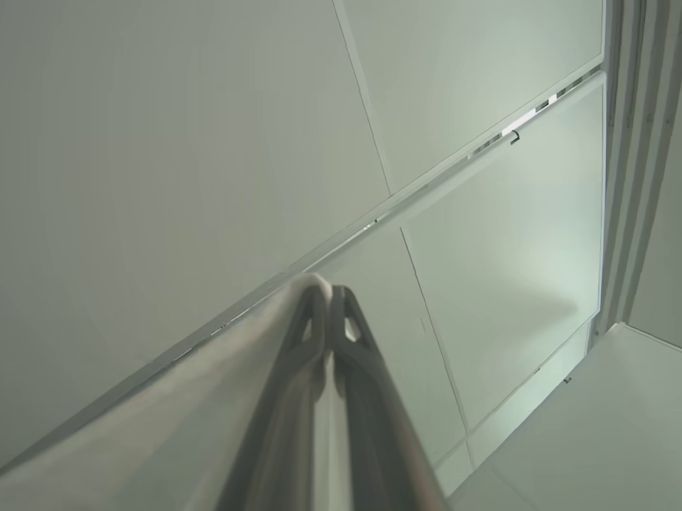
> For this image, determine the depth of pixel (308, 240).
660mm.
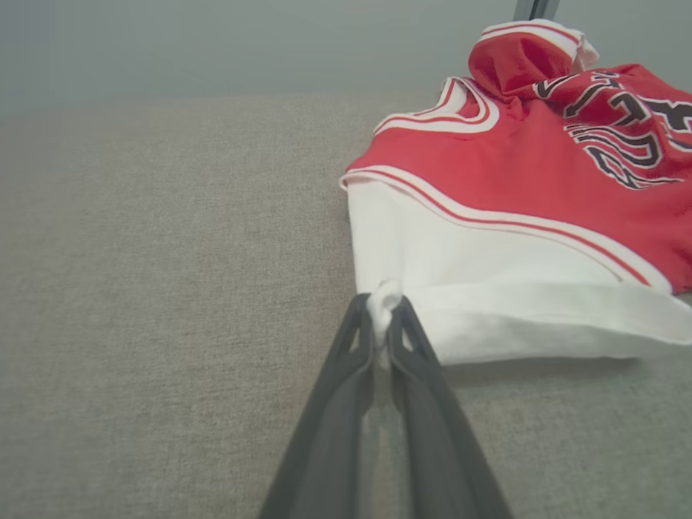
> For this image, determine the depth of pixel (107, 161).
250mm.
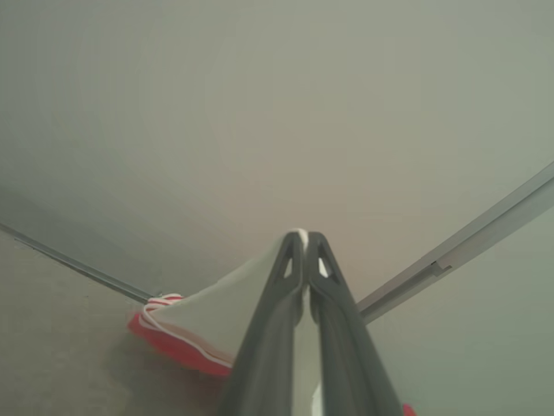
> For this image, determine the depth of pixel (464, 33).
291mm.
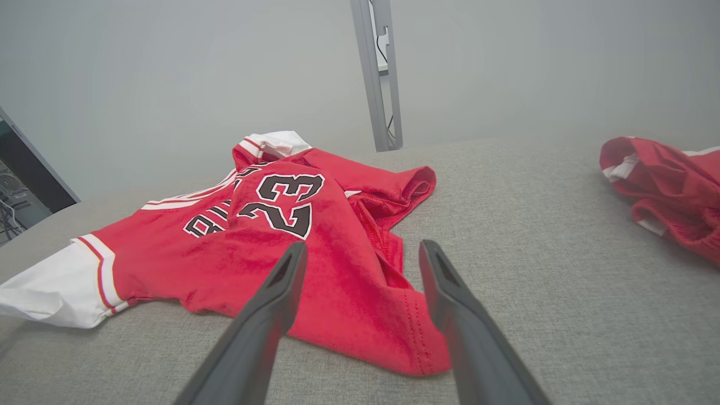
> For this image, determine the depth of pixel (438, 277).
83mm.
